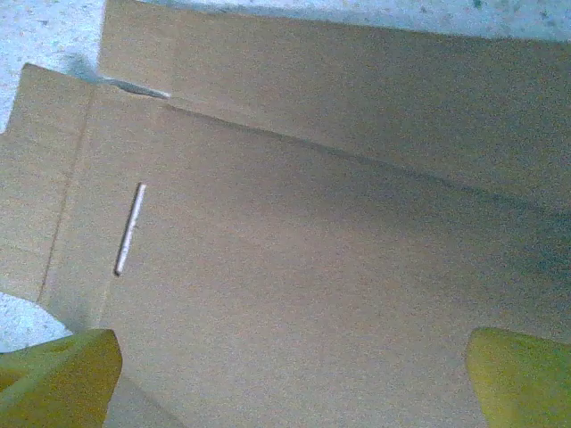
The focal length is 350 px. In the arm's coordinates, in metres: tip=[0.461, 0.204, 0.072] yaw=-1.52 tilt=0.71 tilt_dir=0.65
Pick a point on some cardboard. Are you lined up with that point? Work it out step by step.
Cardboard: pixel (308, 283)
Going straight down, the gripper lands at: (352, 314)
Gap right in the picture: about -0.019 m
Gap up in the picture: about 0.013 m
Picture right, in the arm's axes = (cos(yaw), sin(yaw)) = (cos(-1.52), sin(-1.52)) = (0.051, -0.999)
Picture up, in the arm's axes = (-sin(yaw), cos(yaw)) = (0.999, 0.051)
Move = gap right * picture right + gap up * picture up = -0.019 * (0.051, -0.999) + 0.013 * (0.999, 0.051) = (0.012, 0.020) m
Goal = tip + move = (0.461, 0.204) + (0.012, 0.020) = (0.473, 0.224) m
Distance to move = sqrt(0.012^2 + 0.020^2) = 0.023 m
Lined up (within 0.02 m)? 0.023 >= 0.02, so no
